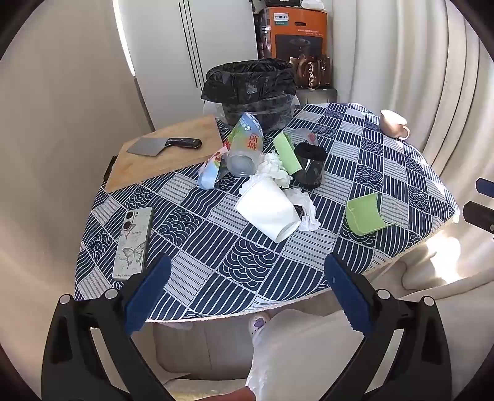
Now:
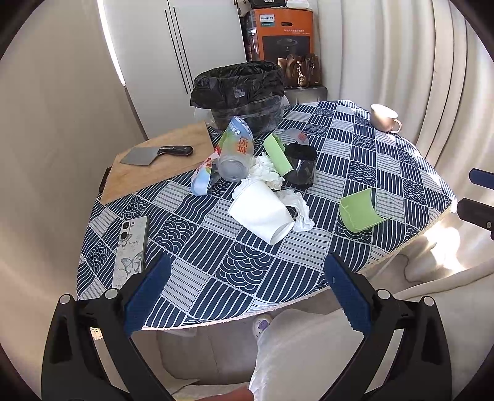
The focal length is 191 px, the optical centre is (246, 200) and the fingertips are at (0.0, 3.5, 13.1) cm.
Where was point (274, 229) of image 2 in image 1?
[280, 227]
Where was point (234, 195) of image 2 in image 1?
[241, 190]
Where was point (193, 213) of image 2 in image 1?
[199, 207]
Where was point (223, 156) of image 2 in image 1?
[233, 151]
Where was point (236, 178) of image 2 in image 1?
[244, 174]
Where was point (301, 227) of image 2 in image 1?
[307, 226]
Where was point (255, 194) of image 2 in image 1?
[263, 191]
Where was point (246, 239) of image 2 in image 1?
[251, 236]
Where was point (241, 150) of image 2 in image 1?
[251, 145]
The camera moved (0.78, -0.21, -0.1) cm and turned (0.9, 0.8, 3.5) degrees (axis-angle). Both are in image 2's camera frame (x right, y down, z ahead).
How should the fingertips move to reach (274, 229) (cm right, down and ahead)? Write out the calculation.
In image 1: (280, 227)
Lens distortion: small
Without the rotation = (280, 227) rotated by (-0.9, -0.8, -3.5) degrees = (279, 228)
Disparity in x = 279 - 274 = 5 px, too small to triangulate
Estimated depth ≈ 26.8 cm
Right of the camera = (x - centre x) × depth / focal length = (274 - 246) × 26.8 / 191 = 3.9 cm
Down from the camera = (y - centre y) × depth / focal length = (229 - 200) × 26.8 / 191 = 4.1 cm
From the fingertips = (right, down, depth) - fingertips = (3.9, 4.1, 26.8) - (0.0, 3.5, 13.1) = (3.9, 0.6, 13.7) cm
Between the fingers? no
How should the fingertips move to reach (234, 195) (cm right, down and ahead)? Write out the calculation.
In image 1: (241, 190)
Lens distortion: small
Without the rotation = (241, 190) rotated by (-0.9, -0.8, -3.5) degrees = (238, 193)
Disparity in x = 238 - 234 = 4 px, too small to triangulate
Estimated depth ≈ 35.1 cm
Right of the camera = (x - centre x) × depth / focal length = (234 - 246) × 35.1 / 191 = -2.2 cm
Down from the camera = (y - centre y) × depth / focal length = (195 - 200) × 35.1 / 191 = -0.9 cm
From the fingertips = (right, down, depth) - fingertips = (-2.2, -0.9, 35.1) - (0.0, 3.5, 13.1) = (-2.2, -4.4, 22.0) cm
Between the fingers? no
